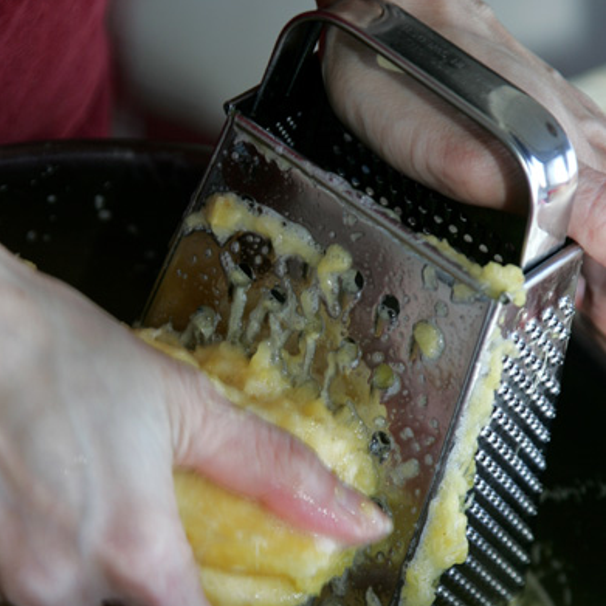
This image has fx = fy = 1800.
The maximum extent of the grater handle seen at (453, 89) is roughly 9.5 cm.
